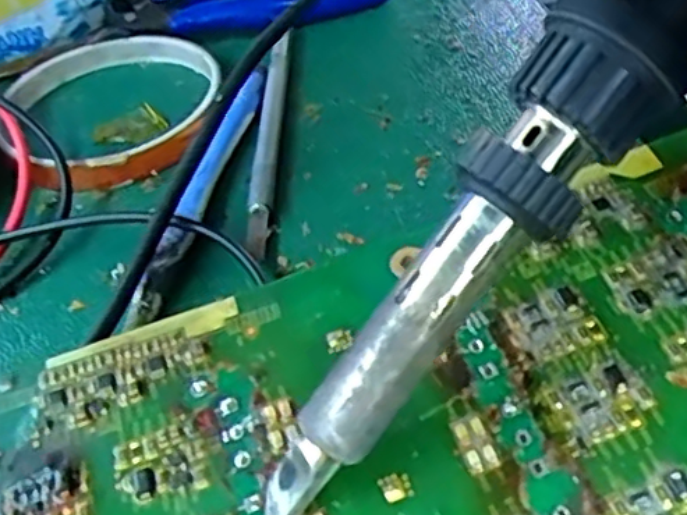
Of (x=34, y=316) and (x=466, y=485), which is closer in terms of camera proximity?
(x=466, y=485)

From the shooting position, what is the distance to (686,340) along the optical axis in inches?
5.08

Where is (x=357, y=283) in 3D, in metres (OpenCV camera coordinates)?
(0.003, 0.005, 0.149)

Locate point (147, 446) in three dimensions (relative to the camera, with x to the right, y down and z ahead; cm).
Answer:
(-3.4, 3.2, 13.3)

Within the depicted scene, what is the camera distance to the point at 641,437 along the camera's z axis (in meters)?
0.12

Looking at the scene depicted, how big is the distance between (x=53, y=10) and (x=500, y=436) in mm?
262

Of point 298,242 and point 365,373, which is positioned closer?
point 365,373

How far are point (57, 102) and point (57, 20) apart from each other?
0.109 ft

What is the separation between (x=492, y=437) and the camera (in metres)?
0.12

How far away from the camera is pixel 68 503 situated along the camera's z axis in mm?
128

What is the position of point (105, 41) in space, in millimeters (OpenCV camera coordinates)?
(-96, -87, 316)

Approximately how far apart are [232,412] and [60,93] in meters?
0.22

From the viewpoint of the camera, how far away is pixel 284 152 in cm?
26.3

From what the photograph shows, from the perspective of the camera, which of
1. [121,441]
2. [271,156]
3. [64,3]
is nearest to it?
[121,441]

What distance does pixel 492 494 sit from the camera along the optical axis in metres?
0.12

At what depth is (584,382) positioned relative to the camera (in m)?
0.13

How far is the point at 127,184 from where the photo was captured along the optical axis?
263mm

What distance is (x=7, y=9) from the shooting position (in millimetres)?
300

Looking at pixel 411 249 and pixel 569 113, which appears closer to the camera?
pixel 569 113

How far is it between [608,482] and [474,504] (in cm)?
2.1

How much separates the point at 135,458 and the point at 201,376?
0.059 ft

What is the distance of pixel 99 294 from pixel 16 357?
0.094 ft

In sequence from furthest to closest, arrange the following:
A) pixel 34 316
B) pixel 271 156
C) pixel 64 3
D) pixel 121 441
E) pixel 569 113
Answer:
pixel 64 3 > pixel 271 156 > pixel 34 316 > pixel 121 441 > pixel 569 113
